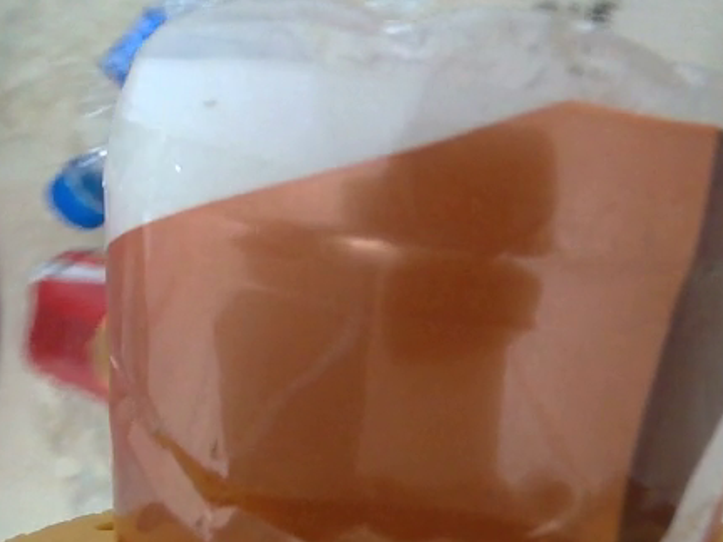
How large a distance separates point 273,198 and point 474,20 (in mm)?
208

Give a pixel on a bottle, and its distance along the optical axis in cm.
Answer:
(422,388), 5.4 cm

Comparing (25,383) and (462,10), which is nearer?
(462,10)

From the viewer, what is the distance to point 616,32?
21.6 centimetres

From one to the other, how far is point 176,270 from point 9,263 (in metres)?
0.364

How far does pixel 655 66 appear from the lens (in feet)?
0.672

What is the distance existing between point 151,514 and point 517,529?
33 mm

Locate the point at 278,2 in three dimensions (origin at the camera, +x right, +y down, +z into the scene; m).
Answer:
(-0.036, -0.117, 0.290)

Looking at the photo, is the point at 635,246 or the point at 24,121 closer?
the point at 635,246

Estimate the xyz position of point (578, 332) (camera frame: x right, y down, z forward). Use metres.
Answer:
(0.018, 0.005, 0.055)

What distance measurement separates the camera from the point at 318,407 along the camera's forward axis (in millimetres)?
55

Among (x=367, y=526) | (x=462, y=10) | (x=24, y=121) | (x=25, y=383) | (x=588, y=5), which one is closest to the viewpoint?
(x=367, y=526)

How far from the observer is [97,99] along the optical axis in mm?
351

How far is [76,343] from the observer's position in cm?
25.0

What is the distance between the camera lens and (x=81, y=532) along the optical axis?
7.7cm

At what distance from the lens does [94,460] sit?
325mm

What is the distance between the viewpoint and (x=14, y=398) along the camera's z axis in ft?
1.190

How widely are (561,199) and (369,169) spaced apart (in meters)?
0.017
